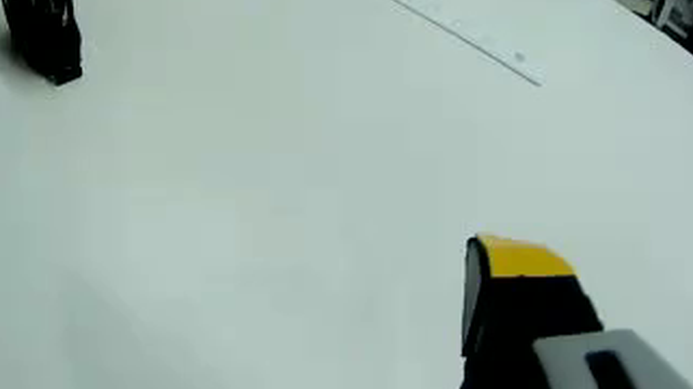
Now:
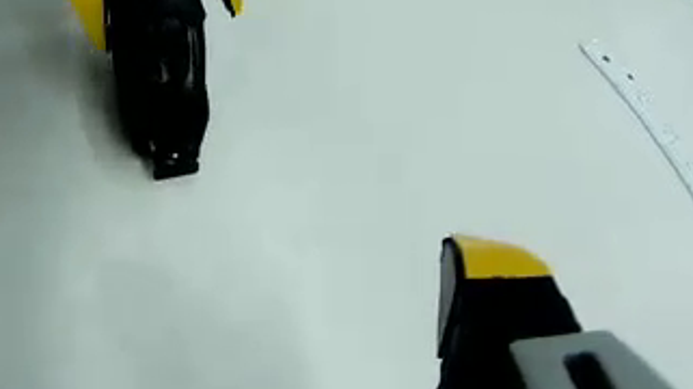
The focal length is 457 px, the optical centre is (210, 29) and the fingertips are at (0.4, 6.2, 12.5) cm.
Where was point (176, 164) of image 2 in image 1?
[69, 72]
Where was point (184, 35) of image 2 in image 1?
out of view
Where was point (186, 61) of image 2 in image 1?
[63, 1]
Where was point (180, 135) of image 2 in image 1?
[67, 51]
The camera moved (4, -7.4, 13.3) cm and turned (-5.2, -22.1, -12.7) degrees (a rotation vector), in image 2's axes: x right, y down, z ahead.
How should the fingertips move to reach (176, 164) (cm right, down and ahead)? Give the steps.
Match in image 1: (69, 72)
Lens distortion: small
With the camera's turn undone = (69, 72) rotated by (5.2, 22.1, 12.7) degrees = (247, 18)
Parallax in y = 18 − 164 = -146 px
Pixels from centre = 18 − 29 = -11 px
Depth = (focal length × move down − pixels from centre × move ahead) / parallax = (457 × (-7.4) − (-11) × 13.3) / (-146) = (-3381.8 − (-146.3)) / (-146) = -3235.5 / (-146) = 22.2 cm
Right of the camera ≈ -1.7 cm
Down from the camera ≈ 6.7 cm
Offset = (right, down, depth) − fingertips = (-1.7, 6.7, 22.2) − (0.4, 6.2, 12.5) = (-2.1, 0.5, 9.7) cm
Between the fingers? no
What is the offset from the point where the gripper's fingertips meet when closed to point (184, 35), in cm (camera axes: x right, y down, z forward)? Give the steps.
Match in image 1: out of view, so can't triangulate
Estimated depth ≈ 20.6 cm
Right of the camera = (x − centre x) × depth / focal length = (184 − 210) × 20.6 / 457 = -1.2 cm
Down from the camera = (y − centre y) × depth / focal length = (35 − 29) × 20.6 / 457 = 0.3 cm
Offset = (right, down, depth) − fingertips = (-1.2, 0.3, 20.6) − (0.4, 6.2, 12.5) = (-1.6, -5.9, 8.1) cm
Between the fingers? no
